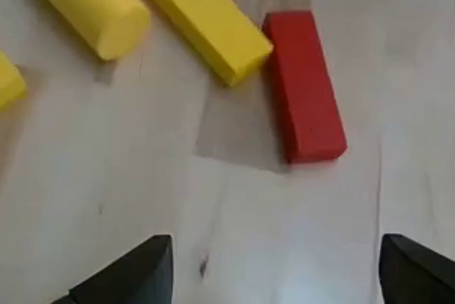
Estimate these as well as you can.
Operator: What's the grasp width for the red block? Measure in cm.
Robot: 2.7cm
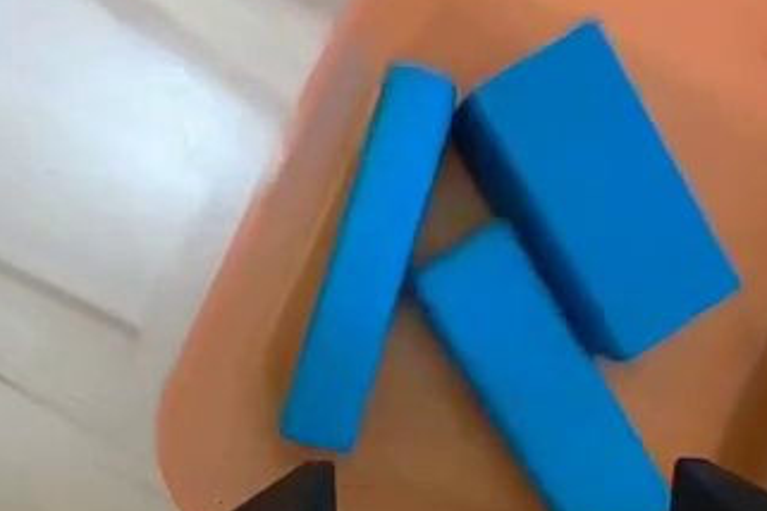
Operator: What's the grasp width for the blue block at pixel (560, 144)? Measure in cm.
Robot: 3.2cm
